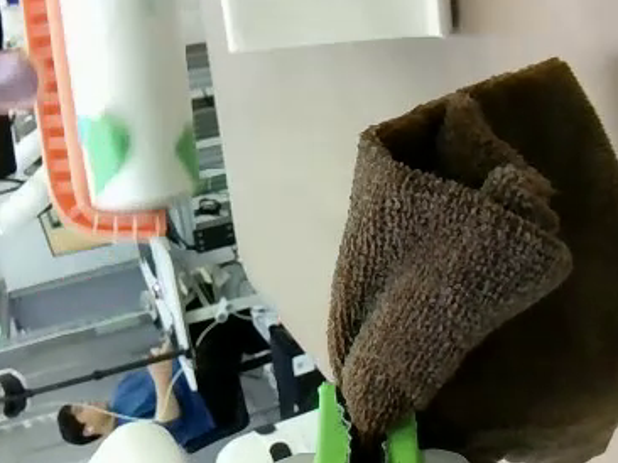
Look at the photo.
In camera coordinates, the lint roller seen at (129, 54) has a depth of 19 cm.
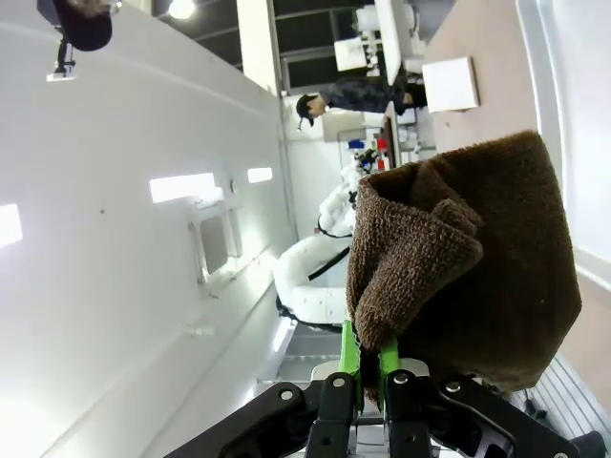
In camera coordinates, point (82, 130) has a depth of 182 cm.
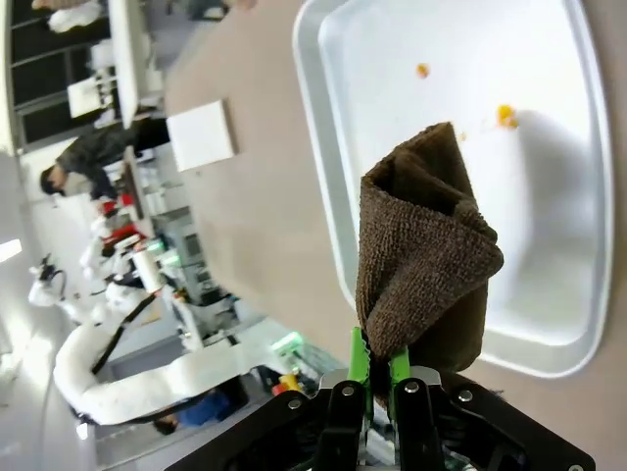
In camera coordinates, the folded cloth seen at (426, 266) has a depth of 11 cm.
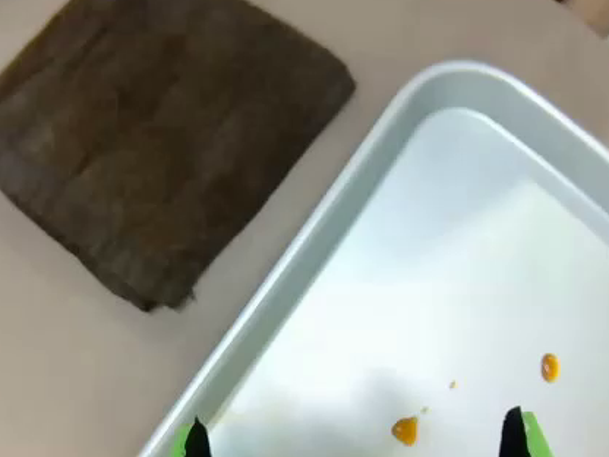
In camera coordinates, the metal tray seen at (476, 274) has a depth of 26 cm.
